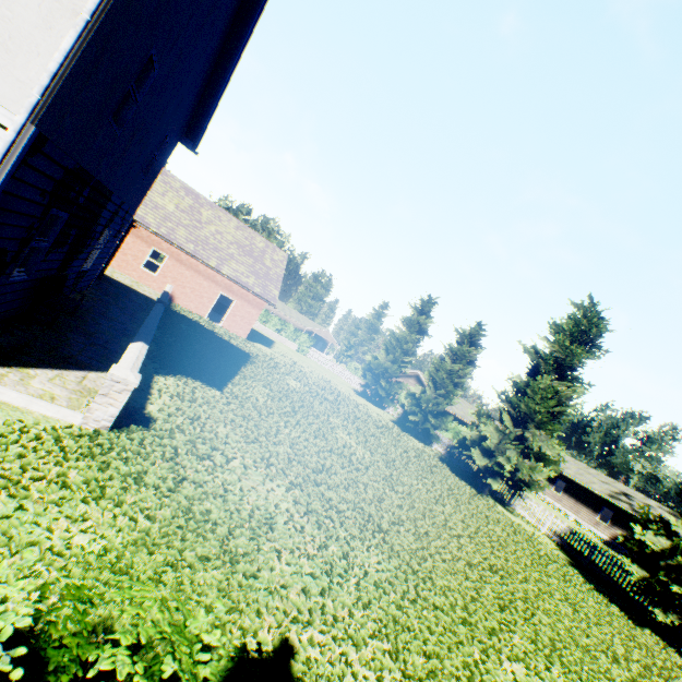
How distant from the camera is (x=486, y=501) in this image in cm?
1921

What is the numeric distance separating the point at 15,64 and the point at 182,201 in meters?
23.4

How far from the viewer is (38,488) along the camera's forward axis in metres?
3.93

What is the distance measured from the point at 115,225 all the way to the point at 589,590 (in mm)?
22271

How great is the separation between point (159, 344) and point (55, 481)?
893 cm

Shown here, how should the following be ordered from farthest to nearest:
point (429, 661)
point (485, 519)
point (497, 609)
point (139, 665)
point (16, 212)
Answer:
1. point (485, 519)
2. point (497, 609)
3. point (16, 212)
4. point (429, 661)
5. point (139, 665)

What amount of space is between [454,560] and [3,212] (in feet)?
37.2

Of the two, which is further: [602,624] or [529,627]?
[602,624]

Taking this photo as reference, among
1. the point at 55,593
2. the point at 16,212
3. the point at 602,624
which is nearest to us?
the point at 55,593

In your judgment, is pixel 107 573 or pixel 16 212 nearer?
pixel 107 573

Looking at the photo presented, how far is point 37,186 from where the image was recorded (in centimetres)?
544

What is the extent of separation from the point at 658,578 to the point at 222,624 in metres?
16.9

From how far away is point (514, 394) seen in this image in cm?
2194

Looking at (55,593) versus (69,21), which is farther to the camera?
(69,21)

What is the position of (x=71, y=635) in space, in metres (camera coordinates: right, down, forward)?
(-1.42, 1.55, 1.84)

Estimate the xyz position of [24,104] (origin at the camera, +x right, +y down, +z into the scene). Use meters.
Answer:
(-3.99, -2.98, 4.44)

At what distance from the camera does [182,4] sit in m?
6.59

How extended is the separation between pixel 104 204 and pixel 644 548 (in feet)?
75.7

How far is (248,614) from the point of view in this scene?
403cm

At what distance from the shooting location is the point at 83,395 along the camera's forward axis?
246 inches

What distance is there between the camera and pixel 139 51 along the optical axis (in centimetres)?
603

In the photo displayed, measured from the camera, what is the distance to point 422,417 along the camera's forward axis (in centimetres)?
2698

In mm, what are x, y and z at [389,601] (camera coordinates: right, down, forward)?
(787, 4253, 5666)
